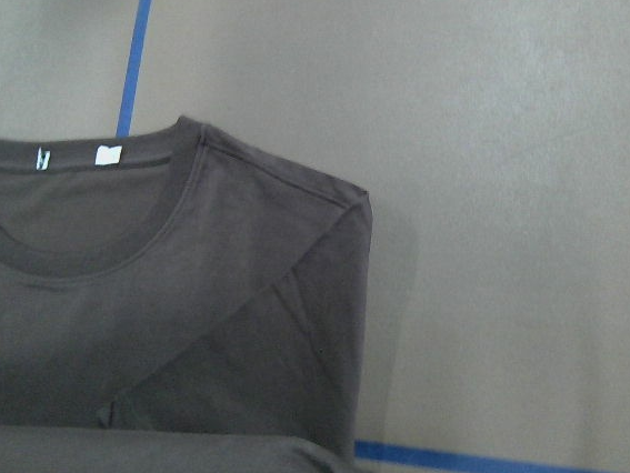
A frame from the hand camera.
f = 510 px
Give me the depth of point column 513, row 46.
32.7 cm
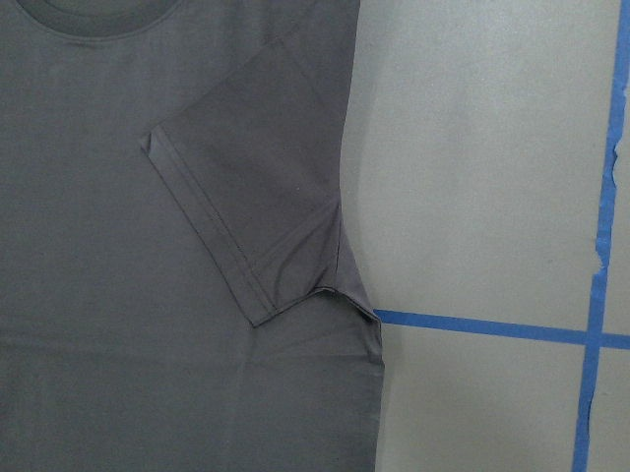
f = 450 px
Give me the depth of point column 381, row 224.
33.9 cm
